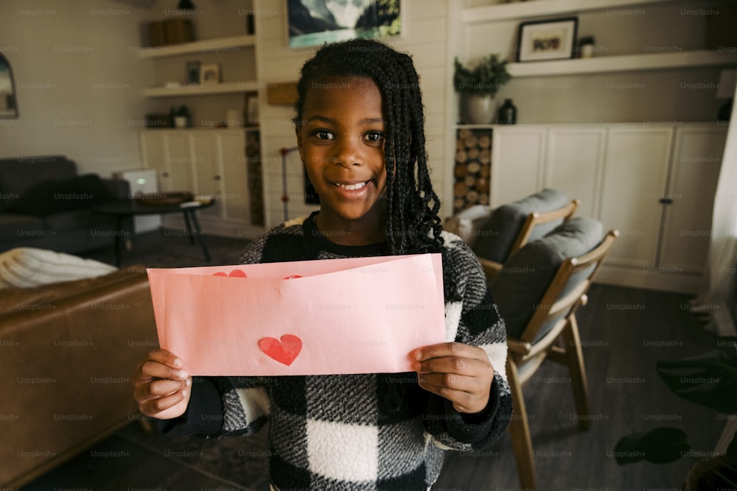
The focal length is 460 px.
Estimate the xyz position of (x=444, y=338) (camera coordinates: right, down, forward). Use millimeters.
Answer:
(95, 116, 581)

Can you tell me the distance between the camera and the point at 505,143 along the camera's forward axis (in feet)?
12.6

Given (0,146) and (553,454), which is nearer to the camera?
(553,454)

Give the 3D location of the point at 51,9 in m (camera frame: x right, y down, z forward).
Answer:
(-3.35, -2.50, 4.92)

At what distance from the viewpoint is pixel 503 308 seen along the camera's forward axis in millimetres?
1494

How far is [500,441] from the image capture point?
1841 millimetres

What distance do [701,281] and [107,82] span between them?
20.4 feet

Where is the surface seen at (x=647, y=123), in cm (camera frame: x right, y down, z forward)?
(207, -91, 345)

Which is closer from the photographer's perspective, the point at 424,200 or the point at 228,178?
the point at 424,200

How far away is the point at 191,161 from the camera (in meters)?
5.45

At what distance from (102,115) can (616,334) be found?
576 centimetres

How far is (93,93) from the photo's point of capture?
539 centimetres

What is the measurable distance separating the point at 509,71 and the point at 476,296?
12.0 feet

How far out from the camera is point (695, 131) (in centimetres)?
321

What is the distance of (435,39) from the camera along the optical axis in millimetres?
3879

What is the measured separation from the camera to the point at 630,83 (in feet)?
12.1

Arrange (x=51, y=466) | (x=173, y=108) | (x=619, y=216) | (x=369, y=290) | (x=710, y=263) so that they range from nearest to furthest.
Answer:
(x=369, y=290)
(x=51, y=466)
(x=710, y=263)
(x=619, y=216)
(x=173, y=108)

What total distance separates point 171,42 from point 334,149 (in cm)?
598

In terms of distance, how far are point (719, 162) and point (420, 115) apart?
344 centimetres

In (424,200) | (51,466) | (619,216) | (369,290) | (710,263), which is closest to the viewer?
(369,290)

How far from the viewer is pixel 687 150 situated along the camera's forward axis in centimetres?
326

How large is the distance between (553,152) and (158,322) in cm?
363

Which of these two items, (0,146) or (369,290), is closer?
(369,290)
